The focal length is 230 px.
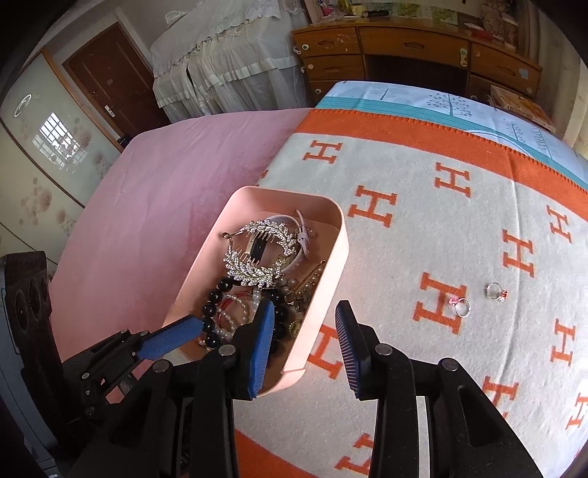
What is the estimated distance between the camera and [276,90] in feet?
3.397

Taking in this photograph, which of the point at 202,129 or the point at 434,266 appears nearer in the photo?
the point at 434,266

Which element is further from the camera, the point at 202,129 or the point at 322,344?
the point at 202,129

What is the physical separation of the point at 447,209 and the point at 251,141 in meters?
0.553

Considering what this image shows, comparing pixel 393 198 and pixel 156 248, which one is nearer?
pixel 393 198

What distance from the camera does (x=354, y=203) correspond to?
9.22 inches

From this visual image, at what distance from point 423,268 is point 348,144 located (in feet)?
0.639

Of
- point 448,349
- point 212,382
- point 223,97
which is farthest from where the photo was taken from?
point 223,97

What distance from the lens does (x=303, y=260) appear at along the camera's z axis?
8.61 inches

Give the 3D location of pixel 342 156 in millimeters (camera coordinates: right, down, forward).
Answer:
(50, -125, 271)

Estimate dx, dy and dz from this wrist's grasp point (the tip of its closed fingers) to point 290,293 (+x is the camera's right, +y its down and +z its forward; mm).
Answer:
(-14, 1, 76)

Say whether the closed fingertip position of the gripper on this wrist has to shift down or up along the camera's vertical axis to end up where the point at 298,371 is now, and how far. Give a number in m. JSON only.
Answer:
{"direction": "down", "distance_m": 0.056}

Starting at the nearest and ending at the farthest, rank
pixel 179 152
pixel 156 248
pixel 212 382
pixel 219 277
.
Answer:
pixel 212 382 < pixel 219 277 < pixel 156 248 < pixel 179 152

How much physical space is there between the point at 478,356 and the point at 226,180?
0.595 metres

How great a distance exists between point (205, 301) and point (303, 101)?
1.380 m

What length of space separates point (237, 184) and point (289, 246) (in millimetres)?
366

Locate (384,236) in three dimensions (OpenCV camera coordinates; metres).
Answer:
(0.078, -0.016, 0.208)

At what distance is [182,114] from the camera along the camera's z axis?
5.129ft

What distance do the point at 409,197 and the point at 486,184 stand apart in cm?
10.9

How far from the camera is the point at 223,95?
1.162m

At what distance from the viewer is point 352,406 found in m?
0.151

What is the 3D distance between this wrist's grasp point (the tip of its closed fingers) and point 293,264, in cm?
8.1

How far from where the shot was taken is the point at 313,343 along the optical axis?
0.181 meters

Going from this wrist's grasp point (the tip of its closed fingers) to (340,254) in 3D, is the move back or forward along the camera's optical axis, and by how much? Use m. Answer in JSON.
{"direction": "forward", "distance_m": 0.054}

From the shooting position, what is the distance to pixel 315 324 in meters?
0.170

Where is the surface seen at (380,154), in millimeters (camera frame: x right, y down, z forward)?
(97, -126, 256)

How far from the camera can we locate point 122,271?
531mm
